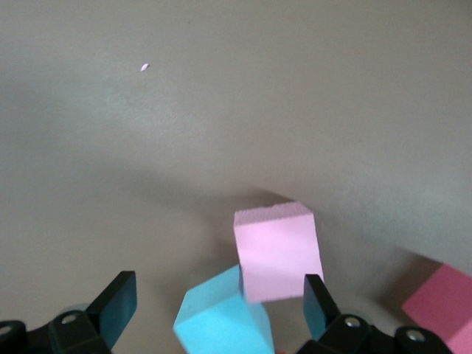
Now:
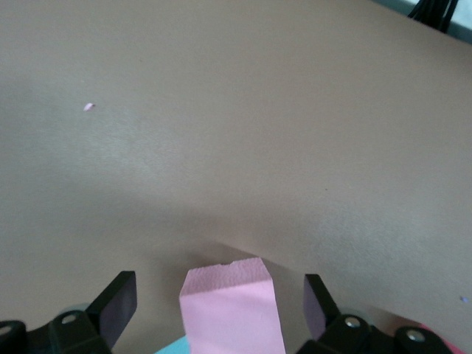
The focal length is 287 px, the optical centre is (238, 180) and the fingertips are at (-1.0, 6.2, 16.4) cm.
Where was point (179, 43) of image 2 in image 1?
[224, 3]
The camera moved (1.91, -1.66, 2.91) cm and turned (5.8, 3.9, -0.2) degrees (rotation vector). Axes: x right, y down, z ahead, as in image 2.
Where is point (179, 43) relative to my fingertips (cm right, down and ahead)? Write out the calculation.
Match in image 1: (224, 3)
Lens distortion: small
Corrected for the turn = (224, 3) rotated by (-5.8, -3.9, 0.2) degrees = (206, 40)
Disparity in x = 206 − 179 = 27 px
Pixels from centre = 206 − 238 = -32 px
Depth = (focal length × move right − pixels from centre × move ahead) ÷ disparity = (287 × 1.91 − (-32) × 2.91) ÷ 27 = (548.17 − (-93.12)) ÷ 27 = 641.29 ÷ 27 = 23.8 cm
Right of the camera = (x − centre x) × depth ÷ focal length = (179 − 238) × 23.8 ÷ 287 = -4.9 cm
Down from the camera = (y − centre y) × depth ÷ focal length = (43 − 180) × 23.8 ÷ 287 = -11.4 cm
Offset = (right, down, depth) − fingertips = (-4.9, -11.4, 23.8) − (-1.0, 6.2, 16.4) = (-3.9, -17.6, 7.4) cm
Would closing now pinch that exact spot? no
